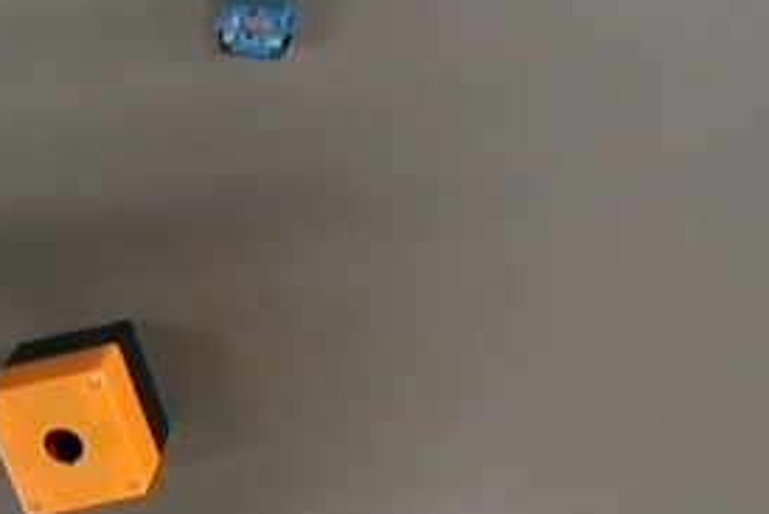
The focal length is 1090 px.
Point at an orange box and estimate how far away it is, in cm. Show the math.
Position in the image: (74, 414)
Edge pixels: (46, 338), (105, 502)
Apparent size = √((105 − 46)² + (502 − 338)²) = 174 px
True size ≈ 9.9 cm
Depth = focal length × true size ÷ apparent size = 1090 × 9.9 ÷ 174 = 62.0 cm
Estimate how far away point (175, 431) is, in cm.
64.8
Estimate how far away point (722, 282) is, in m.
0.607
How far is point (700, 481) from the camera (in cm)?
64.9
